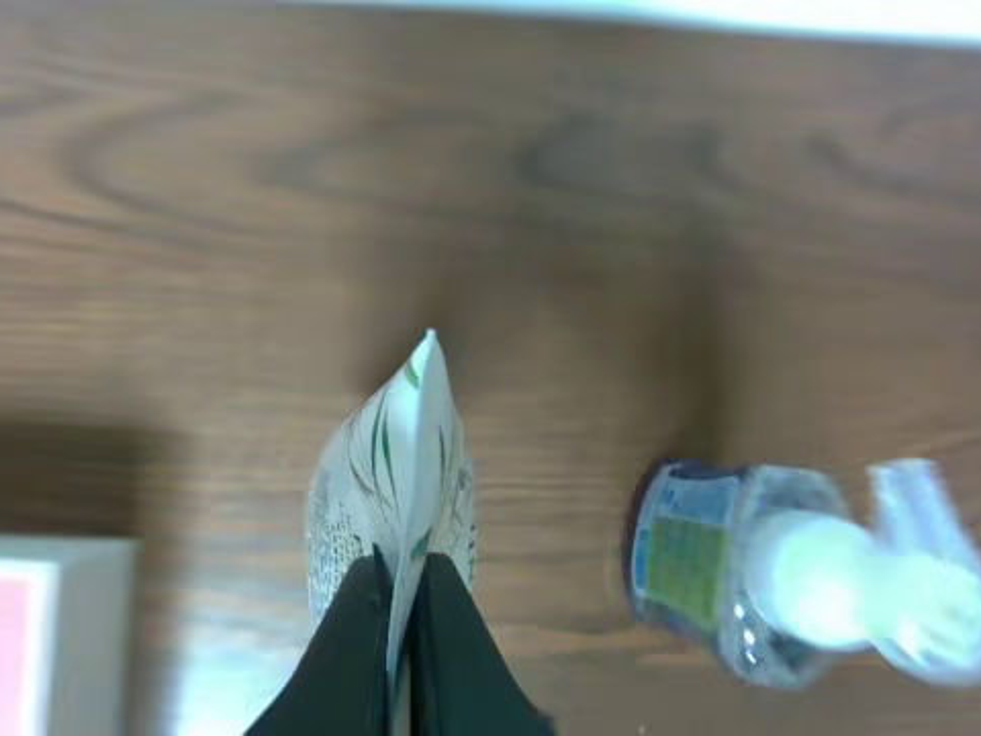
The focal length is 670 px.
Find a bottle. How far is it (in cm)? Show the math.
Position in the image: (759, 571)
Opposite edges: (815, 473), (815, 677)
Apparent span = 677 − 473 = 204 px
Physical span ≈ 7.2 cm
Depth = focal length × physical span ÷ apparent span = 670 × 7.2 ÷ 204 = 23.6 cm
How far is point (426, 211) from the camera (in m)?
0.353
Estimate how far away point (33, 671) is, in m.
0.225
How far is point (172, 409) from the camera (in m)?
0.330
